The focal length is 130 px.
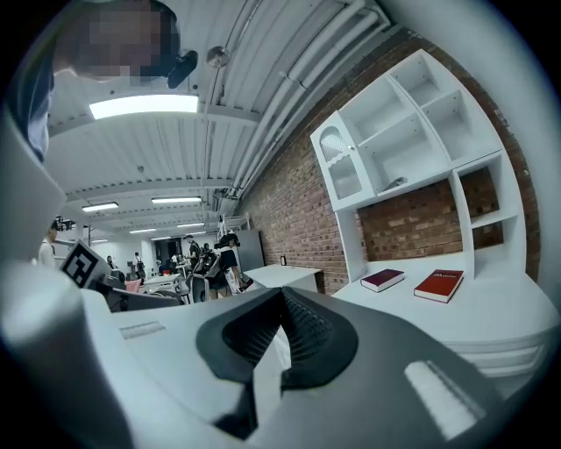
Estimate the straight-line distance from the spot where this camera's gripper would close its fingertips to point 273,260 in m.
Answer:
2.337

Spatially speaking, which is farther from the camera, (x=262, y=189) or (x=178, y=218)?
(x=178, y=218)

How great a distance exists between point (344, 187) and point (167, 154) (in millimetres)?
2681

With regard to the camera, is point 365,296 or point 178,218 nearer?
point 365,296

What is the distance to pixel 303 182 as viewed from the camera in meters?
1.515

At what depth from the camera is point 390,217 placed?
2.578 ft

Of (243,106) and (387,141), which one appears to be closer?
(387,141)

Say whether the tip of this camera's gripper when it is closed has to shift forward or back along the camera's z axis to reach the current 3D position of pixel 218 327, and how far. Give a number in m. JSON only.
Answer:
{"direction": "back", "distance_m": 0.065}

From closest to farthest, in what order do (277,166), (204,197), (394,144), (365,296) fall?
(365,296), (394,144), (277,166), (204,197)

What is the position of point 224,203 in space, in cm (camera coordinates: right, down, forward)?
(-172.7, -52.4, 365.6)

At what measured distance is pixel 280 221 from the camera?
6.670 feet

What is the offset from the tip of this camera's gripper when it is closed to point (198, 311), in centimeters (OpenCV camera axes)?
(-3.5, -0.9, -5.6)

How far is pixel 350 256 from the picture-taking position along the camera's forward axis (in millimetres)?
822

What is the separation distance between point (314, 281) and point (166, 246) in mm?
4860

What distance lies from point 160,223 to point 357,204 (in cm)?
522.7

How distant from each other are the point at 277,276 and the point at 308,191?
3.375 ft

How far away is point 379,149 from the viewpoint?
2.233ft

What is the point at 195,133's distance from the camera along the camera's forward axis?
1534mm

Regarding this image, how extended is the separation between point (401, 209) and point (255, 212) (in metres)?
2.551

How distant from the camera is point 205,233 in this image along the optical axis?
403.4 centimetres

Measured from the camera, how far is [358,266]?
0.854 m

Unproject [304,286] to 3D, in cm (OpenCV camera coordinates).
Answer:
(20.3, 64.5, 122.0)

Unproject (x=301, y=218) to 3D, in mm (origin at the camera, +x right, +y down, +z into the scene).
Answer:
(218, -26, 1596)

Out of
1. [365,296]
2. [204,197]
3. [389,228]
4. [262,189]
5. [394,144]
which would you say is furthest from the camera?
[204,197]

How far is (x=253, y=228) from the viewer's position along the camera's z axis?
3.009 meters

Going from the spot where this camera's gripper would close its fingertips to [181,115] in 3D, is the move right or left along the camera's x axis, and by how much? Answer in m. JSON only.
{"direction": "left", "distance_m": 1.125}

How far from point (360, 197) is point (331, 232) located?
0.617 meters
